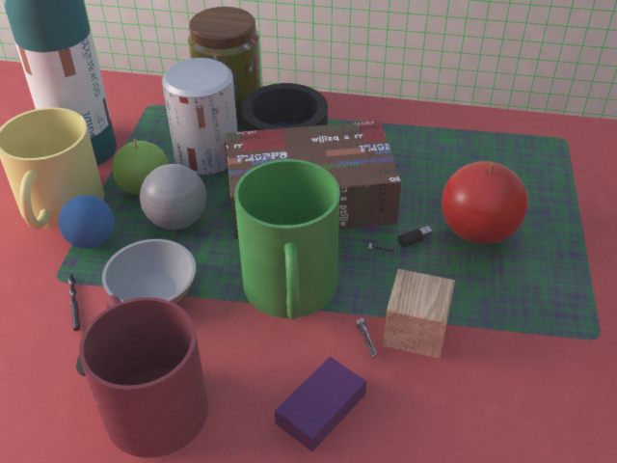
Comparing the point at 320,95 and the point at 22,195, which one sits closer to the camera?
the point at 22,195

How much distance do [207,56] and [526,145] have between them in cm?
38.3

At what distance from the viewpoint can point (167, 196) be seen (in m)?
0.723

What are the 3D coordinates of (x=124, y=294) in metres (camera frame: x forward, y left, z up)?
(0.696, 0.172, -0.059)

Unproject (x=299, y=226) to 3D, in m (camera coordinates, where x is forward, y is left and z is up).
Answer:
(0.605, 0.007, 0.004)

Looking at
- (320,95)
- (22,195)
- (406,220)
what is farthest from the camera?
(320,95)

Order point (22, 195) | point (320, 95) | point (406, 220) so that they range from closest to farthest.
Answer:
point (22, 195)
point (406, 220)
point (320, 95)

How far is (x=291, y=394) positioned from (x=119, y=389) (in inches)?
5.71

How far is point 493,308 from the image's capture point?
690 mm

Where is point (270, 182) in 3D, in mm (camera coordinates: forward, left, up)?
(680, 35, 45)

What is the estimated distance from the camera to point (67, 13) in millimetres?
724

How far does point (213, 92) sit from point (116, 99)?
0.773 ft

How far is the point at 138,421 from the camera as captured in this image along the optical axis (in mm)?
545

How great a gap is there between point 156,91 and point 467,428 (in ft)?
1.939

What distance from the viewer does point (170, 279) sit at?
714 mm

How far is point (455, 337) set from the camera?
666 mm

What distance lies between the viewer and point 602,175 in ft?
2.723

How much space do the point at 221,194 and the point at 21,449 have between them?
1.099 ft

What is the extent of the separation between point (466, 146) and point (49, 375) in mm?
519

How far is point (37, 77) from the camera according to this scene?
0.761 m

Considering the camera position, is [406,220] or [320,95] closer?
[406,220]

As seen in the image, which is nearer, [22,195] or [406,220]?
[22,195]

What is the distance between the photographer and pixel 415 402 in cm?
61.7
